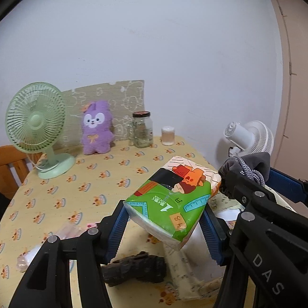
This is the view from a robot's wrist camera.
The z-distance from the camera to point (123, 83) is 23 in.
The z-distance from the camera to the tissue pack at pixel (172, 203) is 4 in.
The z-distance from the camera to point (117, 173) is 17 in.
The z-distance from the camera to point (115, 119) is 25 in.
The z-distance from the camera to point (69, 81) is 20 in.
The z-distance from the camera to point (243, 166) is 4 in.
